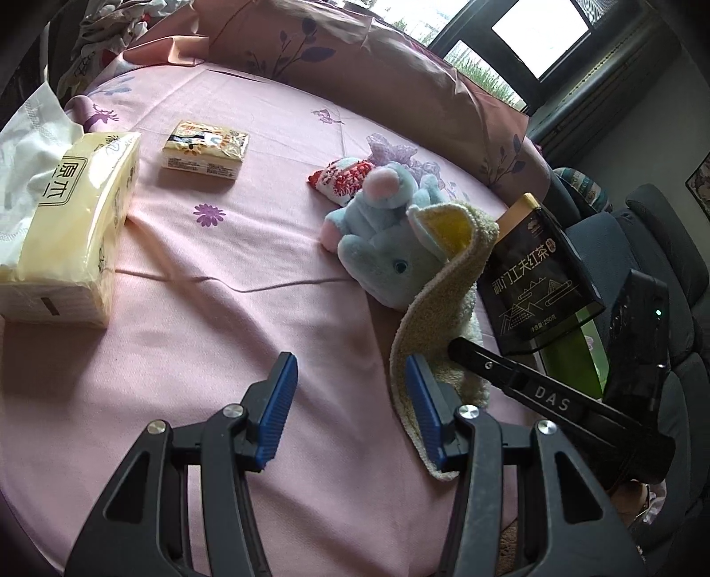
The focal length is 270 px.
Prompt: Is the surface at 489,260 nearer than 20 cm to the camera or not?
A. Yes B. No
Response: B

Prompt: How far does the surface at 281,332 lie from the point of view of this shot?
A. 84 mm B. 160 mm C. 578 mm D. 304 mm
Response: B

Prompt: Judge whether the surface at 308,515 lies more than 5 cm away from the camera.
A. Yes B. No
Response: A

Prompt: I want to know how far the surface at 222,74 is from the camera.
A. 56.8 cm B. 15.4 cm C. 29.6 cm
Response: C

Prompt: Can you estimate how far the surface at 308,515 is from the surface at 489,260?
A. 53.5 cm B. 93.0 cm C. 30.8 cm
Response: C

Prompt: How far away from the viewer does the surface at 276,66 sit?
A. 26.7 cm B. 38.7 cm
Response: B

